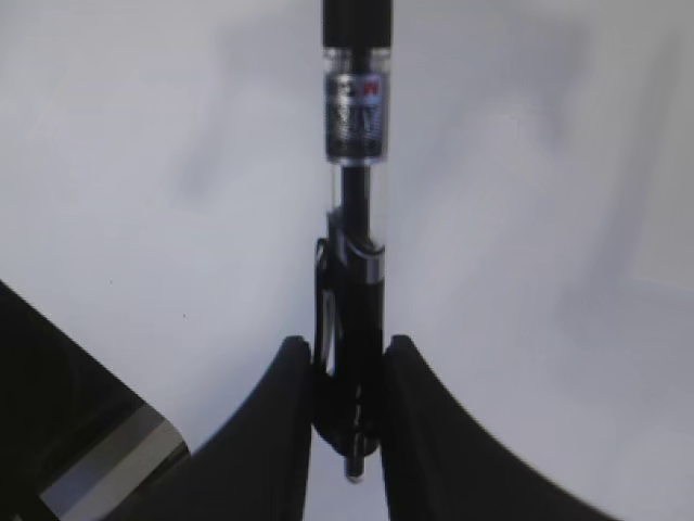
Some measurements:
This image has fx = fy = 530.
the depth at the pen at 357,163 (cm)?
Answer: The depth is 10.0 cm.
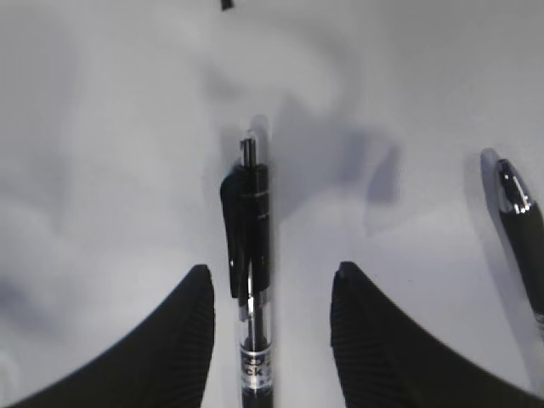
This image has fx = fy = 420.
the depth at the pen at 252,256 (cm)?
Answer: The depth is 13.9 cm.
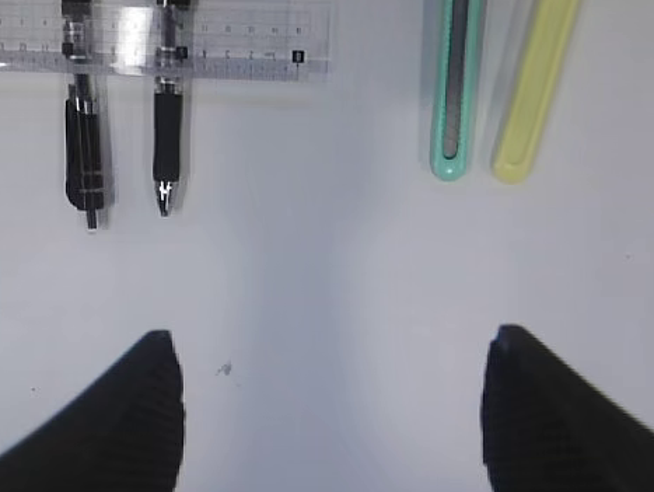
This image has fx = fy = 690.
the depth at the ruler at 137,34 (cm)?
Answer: The depth is 29.4 cm.
